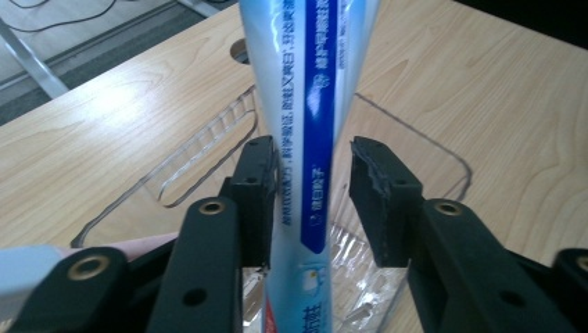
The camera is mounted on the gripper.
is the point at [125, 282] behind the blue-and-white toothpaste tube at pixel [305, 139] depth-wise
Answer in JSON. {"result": false}
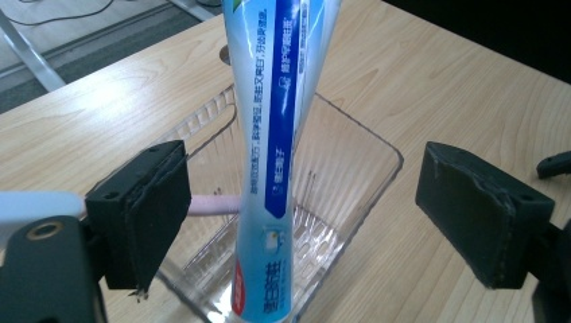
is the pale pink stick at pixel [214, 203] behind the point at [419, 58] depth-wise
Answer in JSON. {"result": false}
